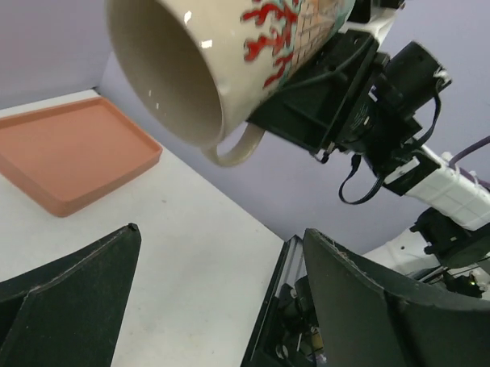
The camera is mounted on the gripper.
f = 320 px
Is 100 mm forward too short, in the sense that the gripper's fingertips would stop short of the mug at column 237, row 39? Return a boolean.
false
Is the direct distance between the handle at column 252, row 136 and the gripper's fingertips over 80 mm? Return a boolean.
true
Which direction on screen, down or up, brings the mug at column 237, row 39 to the handle at column 252, row 136?
down
